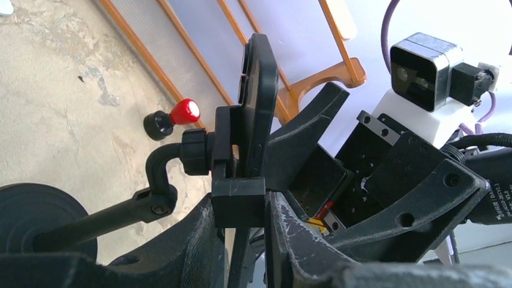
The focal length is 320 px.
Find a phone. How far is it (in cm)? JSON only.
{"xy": [259, 73], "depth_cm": 11.5}
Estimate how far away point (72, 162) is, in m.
0.324
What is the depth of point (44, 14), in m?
0.360
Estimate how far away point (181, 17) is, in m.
0.704
